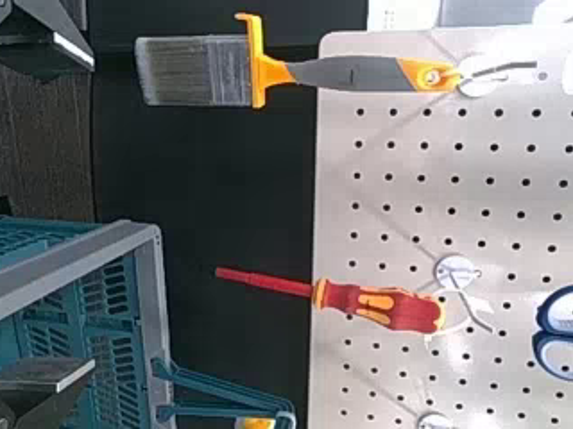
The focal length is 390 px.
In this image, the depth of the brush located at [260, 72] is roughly 27.6 centimetres.
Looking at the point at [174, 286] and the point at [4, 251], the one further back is the point at [174, 286].
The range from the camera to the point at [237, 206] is 41.3 centimetres.
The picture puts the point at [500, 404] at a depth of 38.2 centimetres.
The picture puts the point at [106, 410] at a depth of 35.1 centimetres.
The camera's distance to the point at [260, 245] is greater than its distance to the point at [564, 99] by 10.1 centimetres.
